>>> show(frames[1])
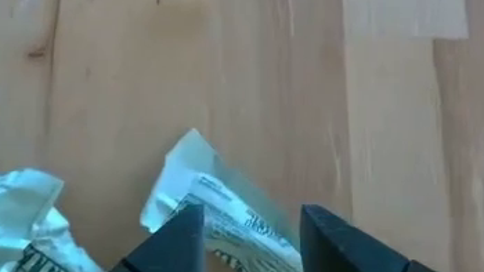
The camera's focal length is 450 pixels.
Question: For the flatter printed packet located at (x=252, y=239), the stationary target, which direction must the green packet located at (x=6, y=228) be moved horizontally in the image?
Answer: right

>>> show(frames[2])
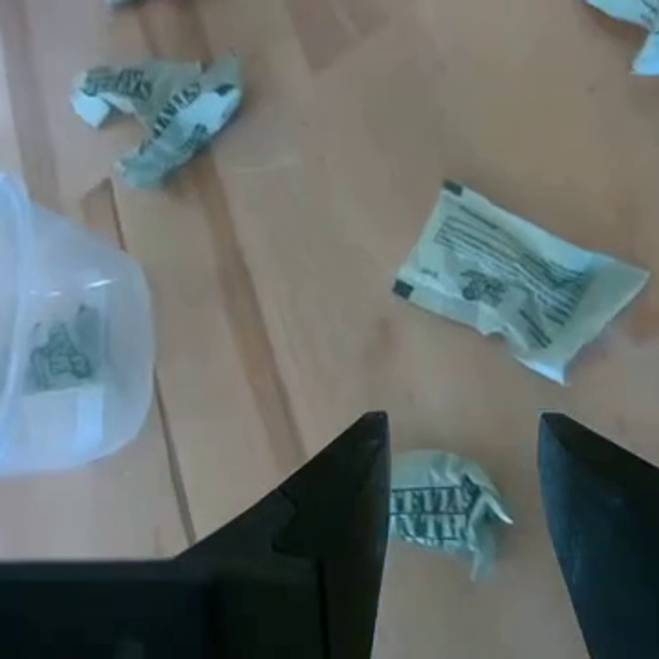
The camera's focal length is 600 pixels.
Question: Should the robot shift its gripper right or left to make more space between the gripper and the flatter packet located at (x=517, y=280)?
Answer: left

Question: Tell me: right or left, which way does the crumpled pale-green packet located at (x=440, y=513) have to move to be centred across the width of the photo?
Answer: left

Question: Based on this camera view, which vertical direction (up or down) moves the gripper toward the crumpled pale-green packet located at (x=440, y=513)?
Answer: down

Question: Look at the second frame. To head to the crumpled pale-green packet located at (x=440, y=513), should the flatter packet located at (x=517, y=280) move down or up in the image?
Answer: down

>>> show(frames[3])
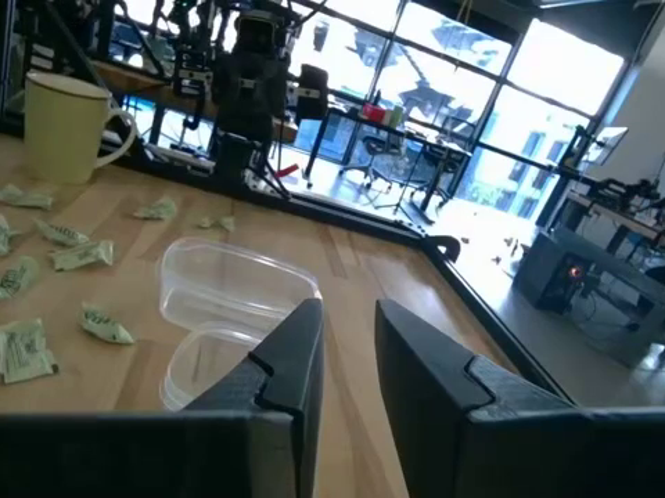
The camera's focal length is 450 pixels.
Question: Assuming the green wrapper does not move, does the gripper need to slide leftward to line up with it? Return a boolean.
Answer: True

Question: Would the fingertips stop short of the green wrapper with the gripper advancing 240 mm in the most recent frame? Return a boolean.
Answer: False

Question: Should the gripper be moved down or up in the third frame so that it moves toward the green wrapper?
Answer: down

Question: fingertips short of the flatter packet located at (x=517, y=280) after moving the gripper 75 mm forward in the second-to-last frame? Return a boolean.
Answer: False

